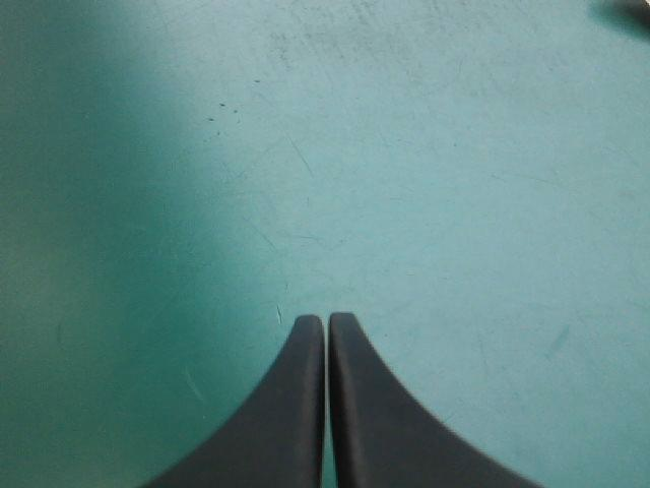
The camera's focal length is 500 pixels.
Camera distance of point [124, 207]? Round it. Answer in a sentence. Point [124, 207] sits 0.29 metres from the camera.
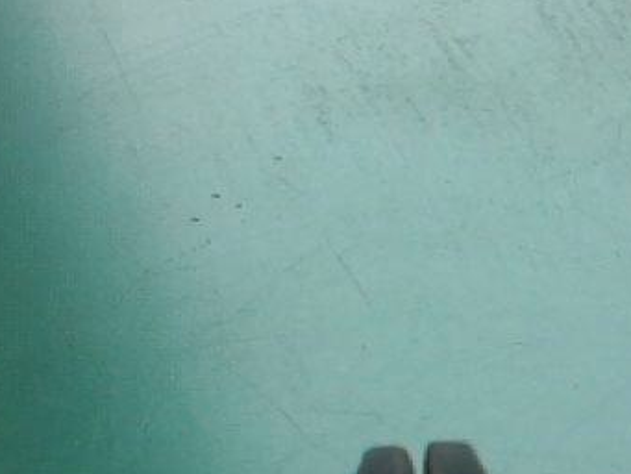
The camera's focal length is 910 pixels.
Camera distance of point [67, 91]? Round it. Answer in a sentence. Point [67, 91] sits 0.39 metres from the camera.
